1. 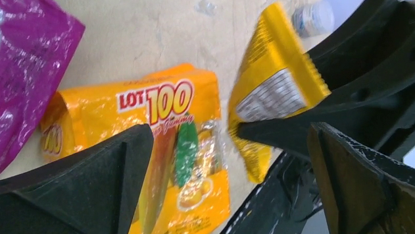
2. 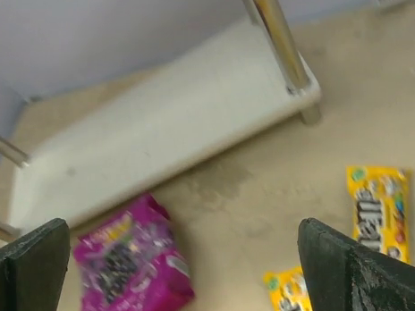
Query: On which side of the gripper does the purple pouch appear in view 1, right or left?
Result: left
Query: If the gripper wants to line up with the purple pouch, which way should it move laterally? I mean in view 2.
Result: left
